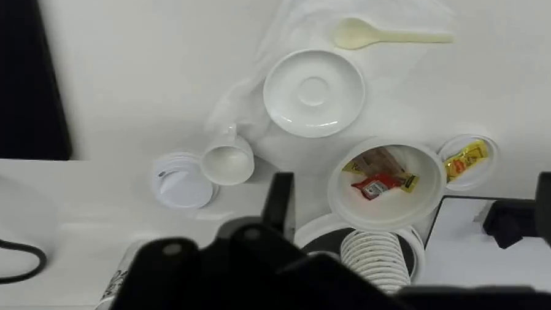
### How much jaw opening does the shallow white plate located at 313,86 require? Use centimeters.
12.0cm

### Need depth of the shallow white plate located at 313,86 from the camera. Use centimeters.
53.5cm

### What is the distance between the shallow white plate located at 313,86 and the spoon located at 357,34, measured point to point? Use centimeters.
8.0cm

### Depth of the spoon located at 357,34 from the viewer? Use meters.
0.508m

